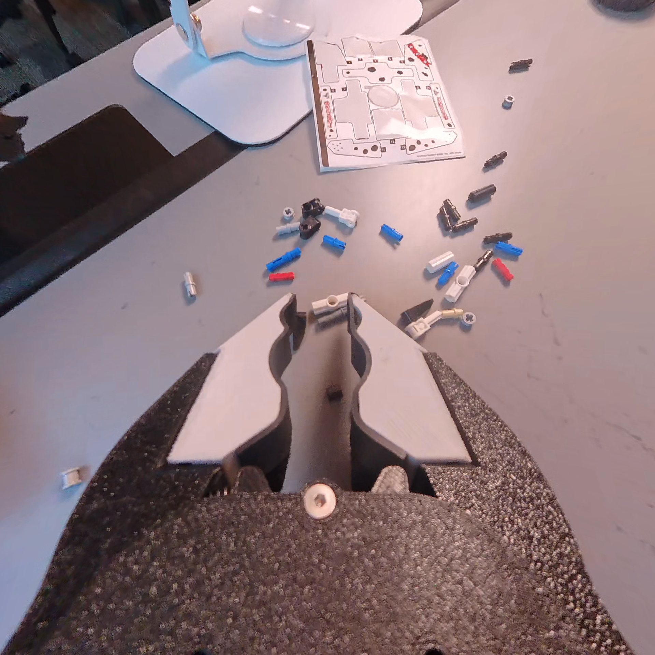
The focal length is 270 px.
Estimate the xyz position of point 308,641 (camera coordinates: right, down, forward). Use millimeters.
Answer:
(-3, 43, 37)

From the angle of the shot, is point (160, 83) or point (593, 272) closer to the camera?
point (593, 272)

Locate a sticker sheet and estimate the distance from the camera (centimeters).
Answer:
(382,102), 20.9 centimeters

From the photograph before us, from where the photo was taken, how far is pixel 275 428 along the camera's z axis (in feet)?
0.23

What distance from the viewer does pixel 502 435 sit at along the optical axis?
6.9 cm

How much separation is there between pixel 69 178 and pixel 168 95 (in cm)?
10.2

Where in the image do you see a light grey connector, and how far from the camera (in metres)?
(329, 304), 0.162 metres

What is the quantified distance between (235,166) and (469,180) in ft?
0.55

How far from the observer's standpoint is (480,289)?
0.17m

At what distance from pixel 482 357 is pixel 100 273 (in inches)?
9.56

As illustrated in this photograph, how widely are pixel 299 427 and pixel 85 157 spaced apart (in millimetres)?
257

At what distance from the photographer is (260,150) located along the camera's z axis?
0.680ft

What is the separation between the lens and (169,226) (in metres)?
0.19

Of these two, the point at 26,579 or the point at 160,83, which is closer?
the point at 26,579

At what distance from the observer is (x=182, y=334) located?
16.5 cm

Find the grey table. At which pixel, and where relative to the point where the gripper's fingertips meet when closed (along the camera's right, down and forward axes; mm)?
[532, 390], offset (111, 48, -3)

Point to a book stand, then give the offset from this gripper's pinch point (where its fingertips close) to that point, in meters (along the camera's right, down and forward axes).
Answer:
(227, 82), offset (-0.082, -0.186, 0.072)

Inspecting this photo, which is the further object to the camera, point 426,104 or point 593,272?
point 426,104

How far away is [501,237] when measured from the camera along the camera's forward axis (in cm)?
17.3

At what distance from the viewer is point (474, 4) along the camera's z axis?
0.25m

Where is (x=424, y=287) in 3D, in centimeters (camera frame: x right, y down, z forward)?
(6.0, -2.5, 17.0)
